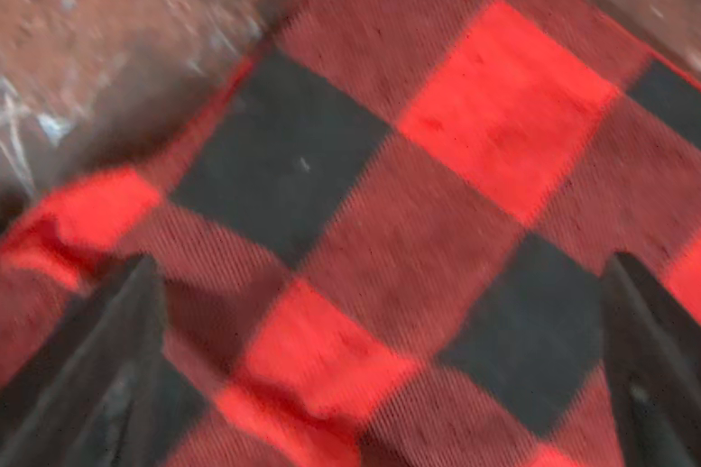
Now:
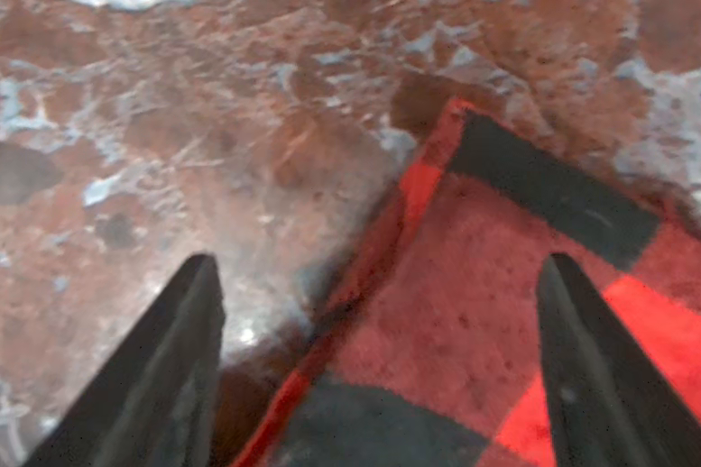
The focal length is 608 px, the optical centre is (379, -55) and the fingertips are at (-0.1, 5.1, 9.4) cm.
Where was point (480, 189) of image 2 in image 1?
out of view
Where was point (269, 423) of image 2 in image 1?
[224, 93]
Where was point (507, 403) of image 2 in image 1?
[407, 99]
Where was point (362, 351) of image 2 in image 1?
[302, 33]
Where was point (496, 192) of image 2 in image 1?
out of view
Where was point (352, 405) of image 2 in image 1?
[291, 83]
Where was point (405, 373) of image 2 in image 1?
[333, 62]
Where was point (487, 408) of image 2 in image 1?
[392, 102]
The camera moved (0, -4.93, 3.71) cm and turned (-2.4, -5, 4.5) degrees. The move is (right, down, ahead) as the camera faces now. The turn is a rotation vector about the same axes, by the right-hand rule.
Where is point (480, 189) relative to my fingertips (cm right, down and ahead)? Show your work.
Match in image 1: out of view, so can't triangulate
Estimated depth ≈ 10.8 cm
Right of the camera ≈ 1.8 cm
Down from the camera ≈ 4.1 cm
From the fingertips = (right, down, depth) − fingertips = (1.8, 4.1, 10.8) − (-0.1, 5.1, 9.4) = (1.9, -1.0, 1.4) cm
Between the fingers? no
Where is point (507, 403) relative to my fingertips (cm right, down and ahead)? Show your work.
Match in image 1: (407, 99)
Lens distortion: small
Without the rotation = (407, 99) rotated by (2.4, 5, -4.5) degrees = (471, 69)
Parallax in y = 69 − 403 = -334 px
Pixels from centre = 69 − (-55) = 124 px
Depth = (focal length × move down − pixels from centre × move ahead) / parallax = (608 × (-4.93) − 124 × 3.71) / (-334) = (-2997.44 − 460.04) / (-334) = -3457.48 / (-334) = 10.4 cm
Right of the camera ≈ 2.2 cm
Down from the camera ≈ 7.3 cm
From the fingertips = (right, down, depth) − fingertips = (2.2, 7.3, 10.4) − (-0.1, 5.1, 9.4) = (2.3, 2.2, 1.0) cm
Between the fingers? no
